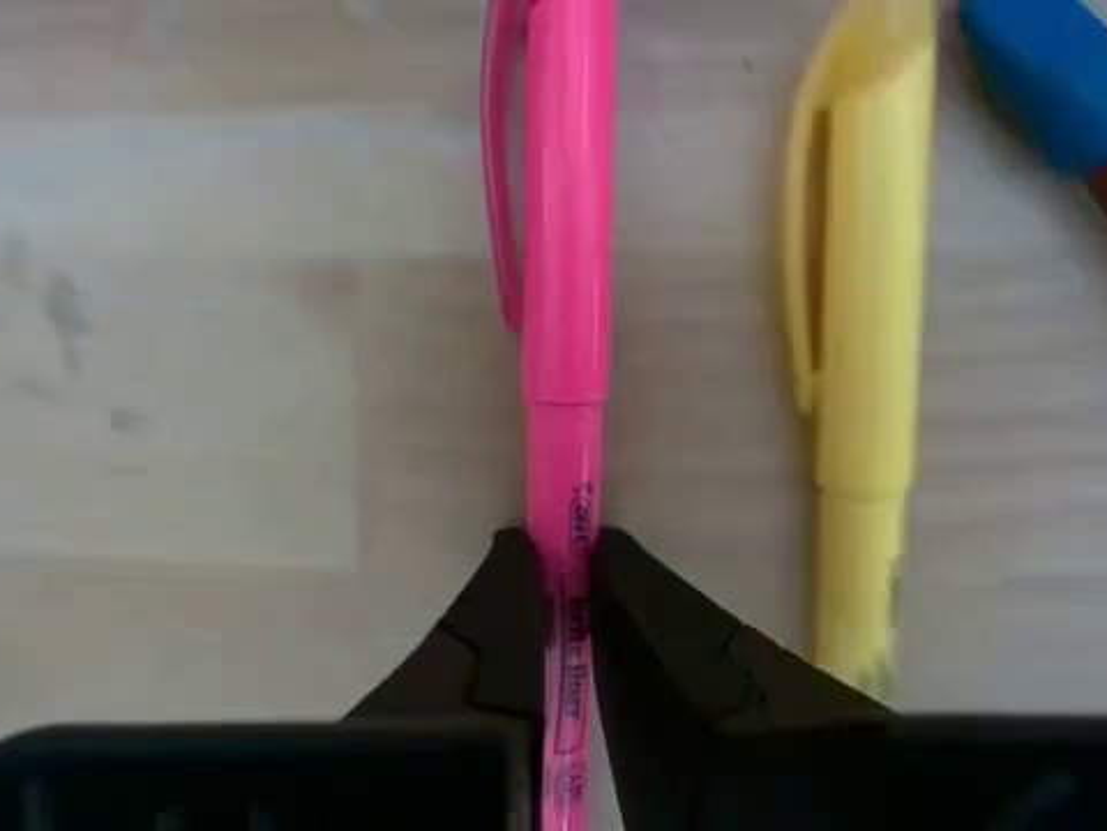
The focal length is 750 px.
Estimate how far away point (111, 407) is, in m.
0.11
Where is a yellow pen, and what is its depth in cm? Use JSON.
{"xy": [859, 347], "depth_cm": 8.7}
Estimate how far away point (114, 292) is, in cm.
10.6
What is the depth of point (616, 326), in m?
0.10
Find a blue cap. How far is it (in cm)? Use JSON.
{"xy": [1103, 139], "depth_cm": 8.5}
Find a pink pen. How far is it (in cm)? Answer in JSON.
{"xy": [566, 275], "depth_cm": 8.9}
